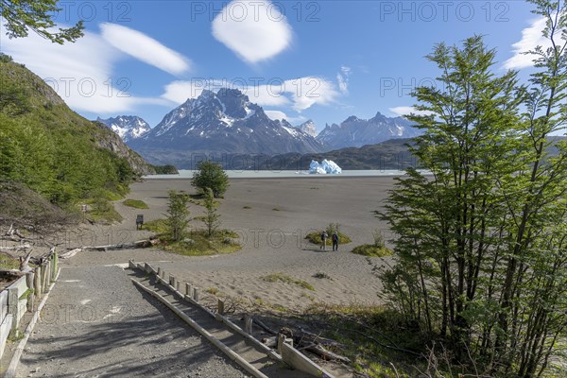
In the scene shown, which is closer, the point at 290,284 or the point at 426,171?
the point at 426,171

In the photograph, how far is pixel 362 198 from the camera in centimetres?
6450

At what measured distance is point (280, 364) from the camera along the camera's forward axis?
688cm

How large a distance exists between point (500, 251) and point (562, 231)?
4.41 feet

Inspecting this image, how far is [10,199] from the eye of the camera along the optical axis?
452 inches

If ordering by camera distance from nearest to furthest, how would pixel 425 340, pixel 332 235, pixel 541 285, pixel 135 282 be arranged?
pixel 541 285
pixel 425 340
pixel 135 282
pixel 332 235

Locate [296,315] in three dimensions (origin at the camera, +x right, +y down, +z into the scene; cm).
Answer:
(43, 427, 1147)

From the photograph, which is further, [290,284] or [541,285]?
[290,284]

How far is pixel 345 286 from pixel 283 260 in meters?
6.14

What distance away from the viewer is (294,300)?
548 inches

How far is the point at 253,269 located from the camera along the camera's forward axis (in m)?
19.3

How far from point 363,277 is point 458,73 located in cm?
1334

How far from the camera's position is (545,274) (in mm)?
7535

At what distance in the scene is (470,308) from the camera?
26.2ft

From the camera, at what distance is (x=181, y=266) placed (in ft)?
63.7

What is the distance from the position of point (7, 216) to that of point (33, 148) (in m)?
16.1

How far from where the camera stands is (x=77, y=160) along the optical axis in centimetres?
3616

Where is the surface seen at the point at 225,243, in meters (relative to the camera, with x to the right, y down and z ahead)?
(-4.57, 4.28, 26.67)

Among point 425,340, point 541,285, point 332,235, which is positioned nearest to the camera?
point 541,285

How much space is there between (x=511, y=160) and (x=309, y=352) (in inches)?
272

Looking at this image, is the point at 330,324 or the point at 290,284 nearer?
the point at 330,324

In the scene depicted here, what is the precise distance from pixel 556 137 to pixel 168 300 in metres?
12.0

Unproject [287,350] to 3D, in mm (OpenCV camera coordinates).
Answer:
(86, 3251, 6840)
